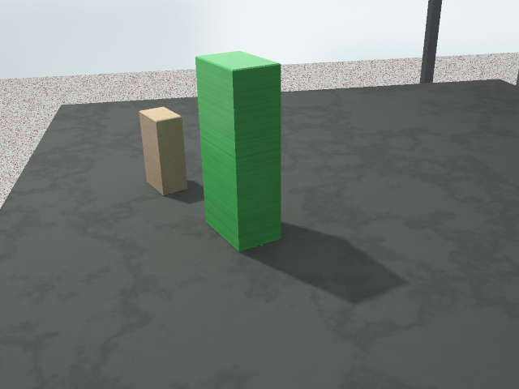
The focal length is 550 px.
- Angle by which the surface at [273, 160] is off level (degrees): 90 deg
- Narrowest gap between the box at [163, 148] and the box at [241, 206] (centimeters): 7 cm
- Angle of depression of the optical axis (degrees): 25 deg
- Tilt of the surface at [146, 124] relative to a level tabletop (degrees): 90 deg
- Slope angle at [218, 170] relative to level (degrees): 90 deg
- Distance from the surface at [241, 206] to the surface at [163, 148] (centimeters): 12 cm
